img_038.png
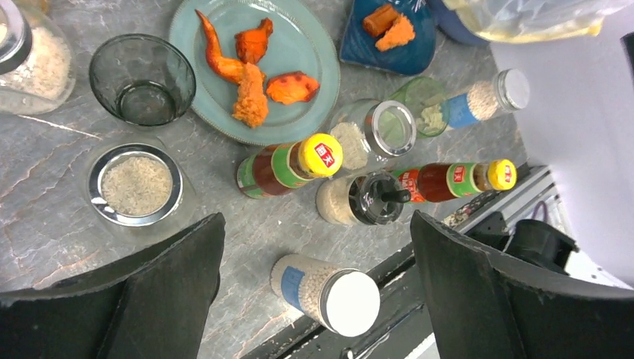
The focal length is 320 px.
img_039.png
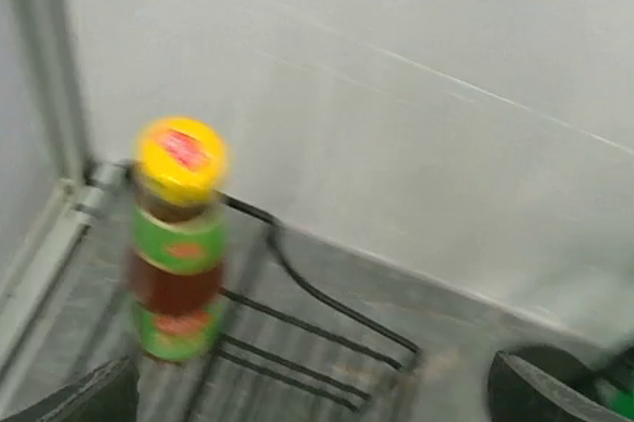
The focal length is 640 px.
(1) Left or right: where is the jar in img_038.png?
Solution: left
